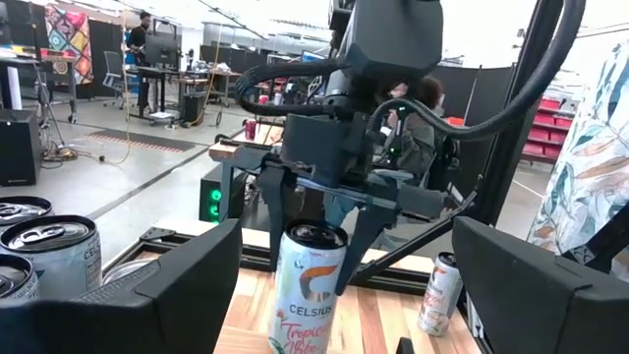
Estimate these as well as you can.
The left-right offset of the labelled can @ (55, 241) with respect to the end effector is 191 mm to the left.
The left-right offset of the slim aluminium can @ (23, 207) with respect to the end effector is 246 mm to the left.
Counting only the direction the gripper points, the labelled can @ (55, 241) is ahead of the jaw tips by 93 mm.
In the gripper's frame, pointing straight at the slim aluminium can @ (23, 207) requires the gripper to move down.
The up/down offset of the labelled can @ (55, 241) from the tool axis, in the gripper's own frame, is 59 mm down.
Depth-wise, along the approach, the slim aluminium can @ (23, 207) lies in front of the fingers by 132 mm.
